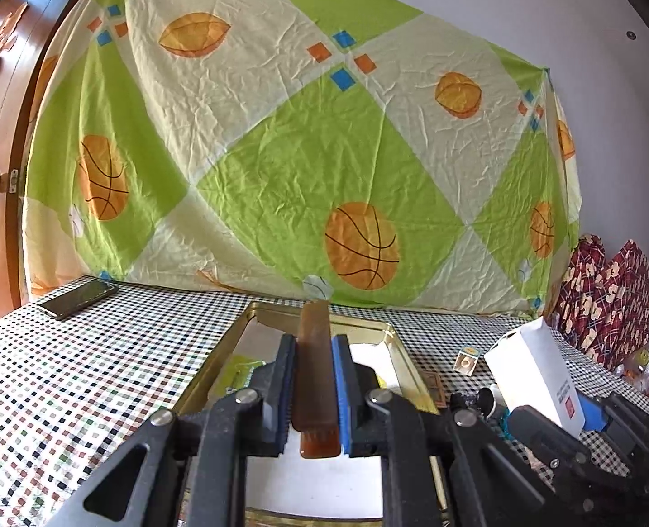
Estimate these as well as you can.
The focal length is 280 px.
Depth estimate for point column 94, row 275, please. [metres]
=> 0.418 metres
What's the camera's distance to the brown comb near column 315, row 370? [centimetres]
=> 10.8 centimetres
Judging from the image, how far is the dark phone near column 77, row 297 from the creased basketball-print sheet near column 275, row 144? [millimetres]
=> 431 millimetres
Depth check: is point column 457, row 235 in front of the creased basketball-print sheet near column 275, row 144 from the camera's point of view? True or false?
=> false
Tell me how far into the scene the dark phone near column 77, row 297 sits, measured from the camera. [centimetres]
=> 32.2 centimetres
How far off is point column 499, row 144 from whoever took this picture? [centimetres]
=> 52.4 centimetres
